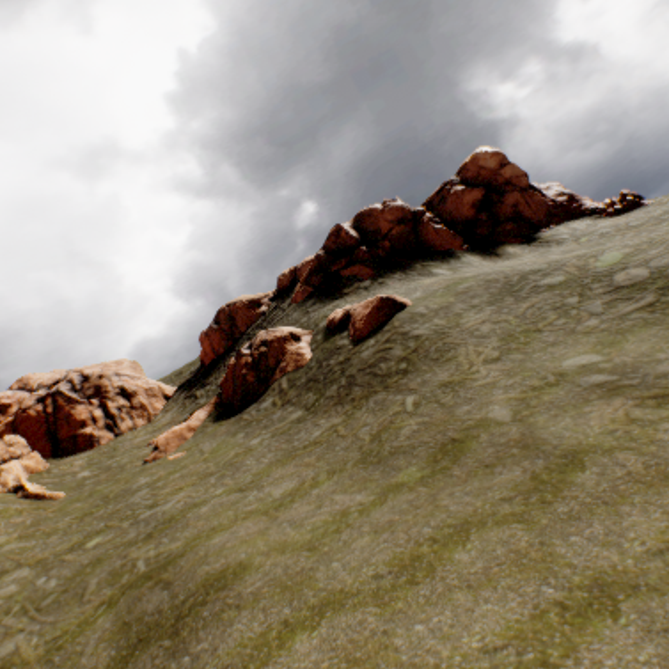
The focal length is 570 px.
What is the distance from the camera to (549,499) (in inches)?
433

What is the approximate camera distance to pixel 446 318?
23.3 meters

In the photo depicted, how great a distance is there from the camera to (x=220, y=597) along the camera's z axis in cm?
1150

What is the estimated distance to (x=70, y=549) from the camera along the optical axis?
19.4m

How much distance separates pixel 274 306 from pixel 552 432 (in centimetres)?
2958

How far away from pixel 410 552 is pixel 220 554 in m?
5.01

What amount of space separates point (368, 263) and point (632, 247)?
49.9ft

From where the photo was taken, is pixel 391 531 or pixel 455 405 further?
pixel 455 405

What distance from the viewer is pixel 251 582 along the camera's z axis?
38.4ft

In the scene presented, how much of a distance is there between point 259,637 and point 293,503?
5.77m

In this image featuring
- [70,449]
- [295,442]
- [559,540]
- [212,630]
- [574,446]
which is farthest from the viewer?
[70,449]

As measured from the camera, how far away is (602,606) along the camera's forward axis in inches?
309

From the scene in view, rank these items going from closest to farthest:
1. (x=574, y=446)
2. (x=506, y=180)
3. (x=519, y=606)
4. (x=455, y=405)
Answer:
(x=519, y=606), (x=574, y=446), (x=455, y=405), (x=506, y=180)

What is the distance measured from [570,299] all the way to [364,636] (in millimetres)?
16081

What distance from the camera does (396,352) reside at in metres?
22.6

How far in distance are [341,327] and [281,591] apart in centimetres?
1788

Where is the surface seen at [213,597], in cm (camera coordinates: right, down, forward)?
(-236, 506, 1160)

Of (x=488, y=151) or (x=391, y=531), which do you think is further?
(x=488, y=151)

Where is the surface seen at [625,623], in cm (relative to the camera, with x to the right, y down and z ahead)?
(358, 351, 741)

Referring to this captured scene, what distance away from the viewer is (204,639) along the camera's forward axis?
1043cm

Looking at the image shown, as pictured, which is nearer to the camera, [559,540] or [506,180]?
[559,540]

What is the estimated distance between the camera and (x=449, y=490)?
12.8 metres

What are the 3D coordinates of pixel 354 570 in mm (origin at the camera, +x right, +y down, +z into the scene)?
(355, 4266, 10884)
